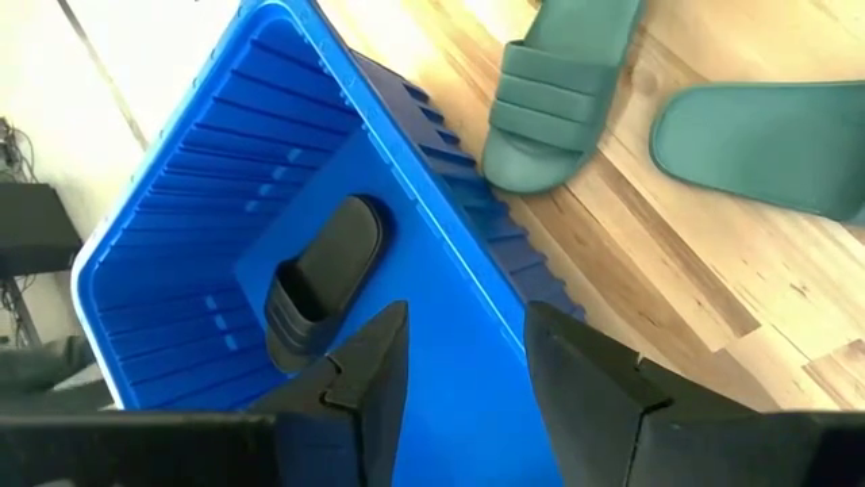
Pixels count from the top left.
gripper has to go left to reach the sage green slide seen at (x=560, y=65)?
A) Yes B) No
B)
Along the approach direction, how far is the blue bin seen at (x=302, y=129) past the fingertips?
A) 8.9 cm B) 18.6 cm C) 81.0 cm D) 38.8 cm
D)
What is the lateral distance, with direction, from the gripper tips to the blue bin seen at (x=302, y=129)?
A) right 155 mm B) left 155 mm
B)
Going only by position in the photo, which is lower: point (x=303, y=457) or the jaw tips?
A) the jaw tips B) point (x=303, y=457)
B)
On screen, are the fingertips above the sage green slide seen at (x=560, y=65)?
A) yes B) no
B)
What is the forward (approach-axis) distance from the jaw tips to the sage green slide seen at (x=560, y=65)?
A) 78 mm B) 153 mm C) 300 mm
C)
